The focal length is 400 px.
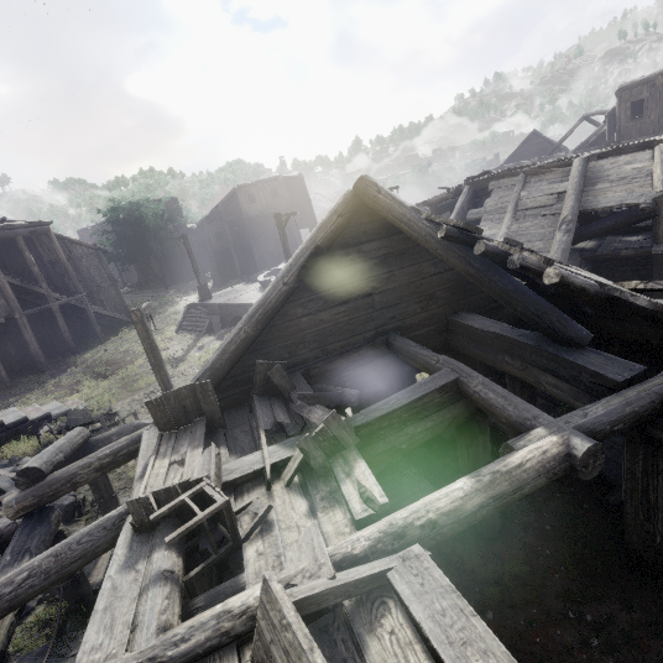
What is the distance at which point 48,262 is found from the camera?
1217 inches

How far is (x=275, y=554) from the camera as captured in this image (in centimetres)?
404

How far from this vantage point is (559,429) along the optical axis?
4333 mm

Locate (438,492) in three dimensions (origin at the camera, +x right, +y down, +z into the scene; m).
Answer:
(1.08, 1.61, 3.95)

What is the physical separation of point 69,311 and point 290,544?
3416 cm

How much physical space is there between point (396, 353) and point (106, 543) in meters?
5.38

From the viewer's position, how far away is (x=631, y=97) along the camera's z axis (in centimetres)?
2057

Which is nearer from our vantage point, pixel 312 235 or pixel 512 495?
pixel 512 495

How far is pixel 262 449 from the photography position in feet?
18.1

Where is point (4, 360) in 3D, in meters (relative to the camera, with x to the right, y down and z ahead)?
(-21.99, 1.91, 28.21)

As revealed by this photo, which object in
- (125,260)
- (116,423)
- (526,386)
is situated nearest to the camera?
(526,386)

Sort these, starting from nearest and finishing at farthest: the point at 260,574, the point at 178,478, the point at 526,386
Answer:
the point at 260,574 → the point at 178,478 → the point at 526,386

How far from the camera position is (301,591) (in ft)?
10.1

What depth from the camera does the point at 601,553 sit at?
20.2 feet

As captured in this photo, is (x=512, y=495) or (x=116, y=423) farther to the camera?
(x=116, y=423)

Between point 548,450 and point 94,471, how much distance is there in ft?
22.9

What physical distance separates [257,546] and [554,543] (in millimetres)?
5559

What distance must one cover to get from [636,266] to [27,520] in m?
19.3

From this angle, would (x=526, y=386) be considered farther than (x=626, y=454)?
Yes

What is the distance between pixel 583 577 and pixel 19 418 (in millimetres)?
20080

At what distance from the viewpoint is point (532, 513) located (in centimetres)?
748

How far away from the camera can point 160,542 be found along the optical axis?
4.33 m

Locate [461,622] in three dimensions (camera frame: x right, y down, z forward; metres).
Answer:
(0.93, 2.06, 2.81)
